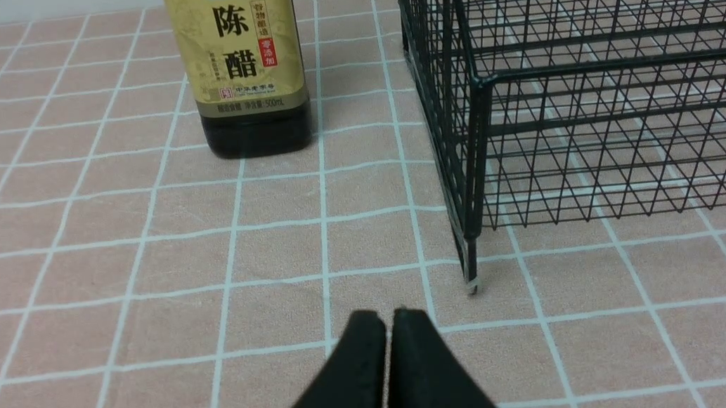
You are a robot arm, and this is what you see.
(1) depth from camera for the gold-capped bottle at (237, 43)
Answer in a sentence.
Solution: Looking through the camera, the gold-capped bottle at (237, 43) is about 32.2 cm away.
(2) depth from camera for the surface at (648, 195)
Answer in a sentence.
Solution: Looking through the camera, the surface at (648, 195) is about 32.5 cm away.
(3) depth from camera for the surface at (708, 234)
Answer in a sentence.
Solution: Looking through the camera, the surface at (708, 234) is about 30.3 cm away.
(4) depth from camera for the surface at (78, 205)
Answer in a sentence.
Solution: Looking through the camera, the surface at (78, 205) is about 35.4 cm away.
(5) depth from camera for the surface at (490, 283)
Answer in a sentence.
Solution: Looking through the camera, the surface at (490, 283) is about 28.9 cm away.
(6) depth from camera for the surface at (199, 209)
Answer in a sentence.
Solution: Looking through the camera, the surface at (199, 209) is about 34.4 cm away.
